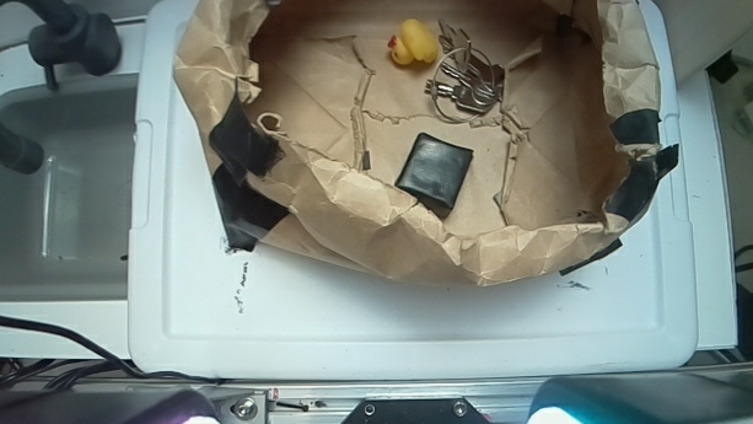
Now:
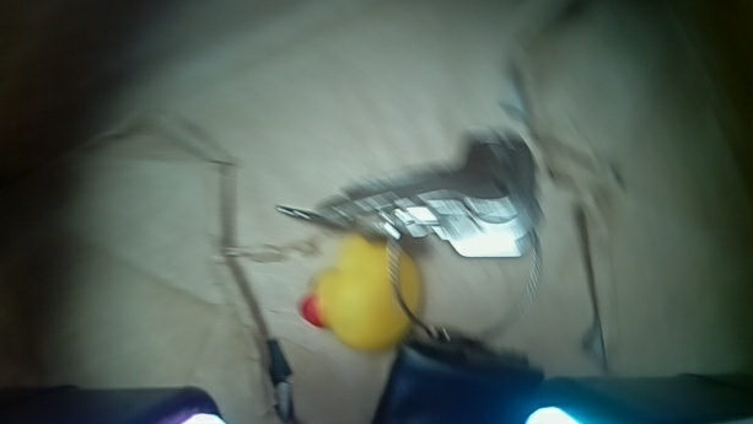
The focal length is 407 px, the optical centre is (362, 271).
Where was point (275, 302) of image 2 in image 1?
[374, 136]
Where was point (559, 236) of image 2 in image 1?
[498, 150]
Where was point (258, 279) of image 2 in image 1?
[369, 125]
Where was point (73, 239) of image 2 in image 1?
[285, 75]
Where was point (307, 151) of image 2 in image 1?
[409, 81]
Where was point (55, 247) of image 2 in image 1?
[274, 76]
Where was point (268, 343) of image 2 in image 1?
[365, 152]
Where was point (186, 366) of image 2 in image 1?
[322, 150]
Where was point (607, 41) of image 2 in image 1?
[542, 85]
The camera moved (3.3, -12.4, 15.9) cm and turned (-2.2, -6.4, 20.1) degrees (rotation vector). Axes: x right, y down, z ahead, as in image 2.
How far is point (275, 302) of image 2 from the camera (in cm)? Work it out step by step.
Match in image 1: (374, 136)
Lens distortion: small
With the camera's turn undone = (374, 136) rotated by (2.2, 6.4, -20.1) degrees = (368, 115)
Disparity in y = 115 - 302 = -187 px
Pixels from centre = 115 - 271 = -156 px
Depth = (focal length * move down - pixels from centre * move ahead) / disparity = (407 * (-12.4) - (-156) * 15.9) / (-187) = (-5046.8 - (-2480.4)) / (-187) = -2566.4 / (-187) = 13.7 cm
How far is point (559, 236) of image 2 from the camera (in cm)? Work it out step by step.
Match in image 1: (498, 150)
Lens distortion: small
With the camera's turn undone = (498, 150) rotated by (2.2, 6.4, -20.1) degrees = (496, 78)
Disparity in y = 78 - 236 = -158 px
Pixels from centre = 78 - 271 = -193 px
Depth = (focal length * move down - pixels from centre * move ahead) / disparity = (407 * (-12.4) - (-193) * 15.9) / (-158) = (-5046.8 - (-3068.7)) / (-158) = -1978.1 / (-158) = 12.5 cm
